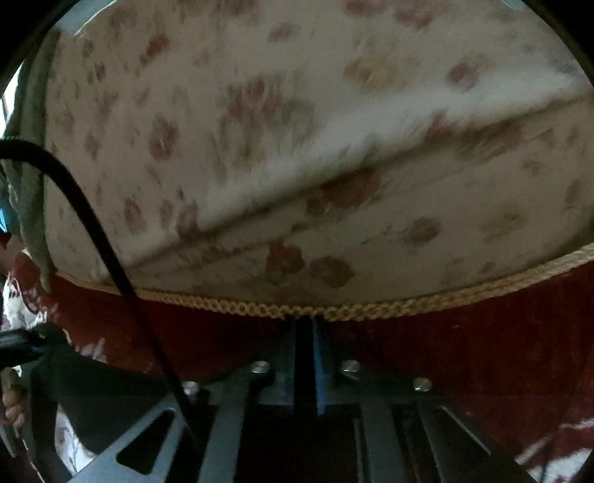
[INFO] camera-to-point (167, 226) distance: 13 centimetres
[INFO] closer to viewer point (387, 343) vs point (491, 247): point (491, 247)
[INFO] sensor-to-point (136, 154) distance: 12 centimetres
